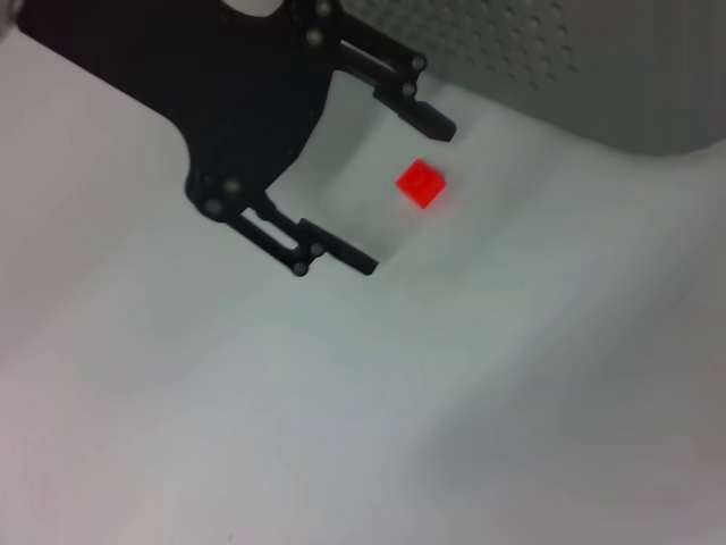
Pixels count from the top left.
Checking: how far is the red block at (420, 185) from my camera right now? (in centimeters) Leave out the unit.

30.7

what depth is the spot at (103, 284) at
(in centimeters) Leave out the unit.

37.9

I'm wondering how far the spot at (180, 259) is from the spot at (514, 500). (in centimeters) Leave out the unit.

20.8

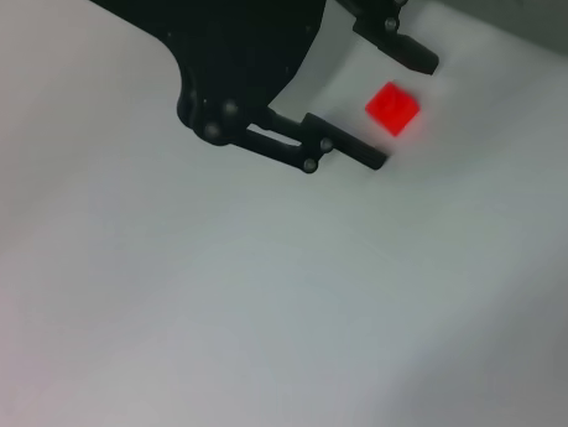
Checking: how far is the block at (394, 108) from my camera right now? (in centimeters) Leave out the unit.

30.0

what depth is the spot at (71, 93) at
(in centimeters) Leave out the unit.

40.8

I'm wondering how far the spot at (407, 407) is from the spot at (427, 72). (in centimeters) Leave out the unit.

13.4

